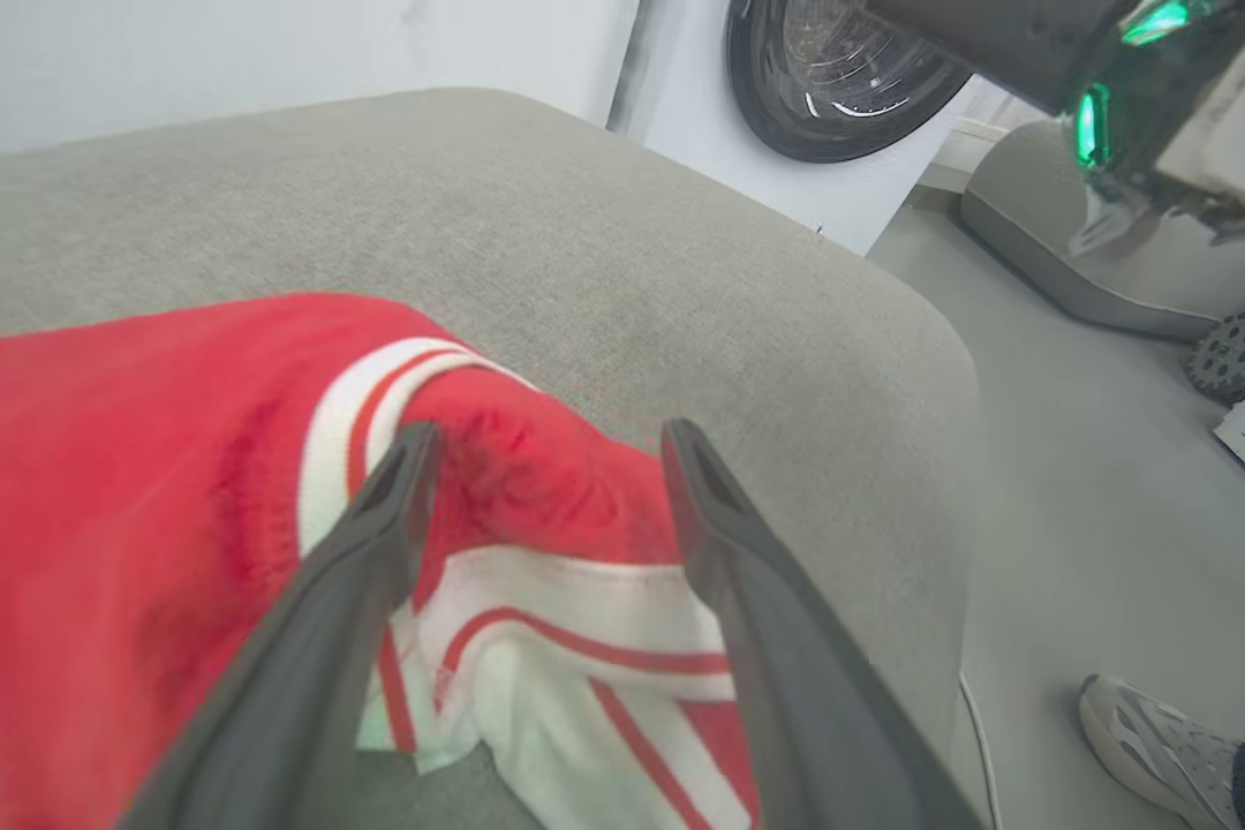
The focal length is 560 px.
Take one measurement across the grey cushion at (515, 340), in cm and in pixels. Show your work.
Actual size ≈ 44.9 cm
Edge pixels: (27, 154), (971, 514)
Size in pixels = √((971 − 27)² + (514 − 154)²) = 1010 px
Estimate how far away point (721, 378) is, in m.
0.26
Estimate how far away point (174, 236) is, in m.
0.22
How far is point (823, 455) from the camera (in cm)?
24.7
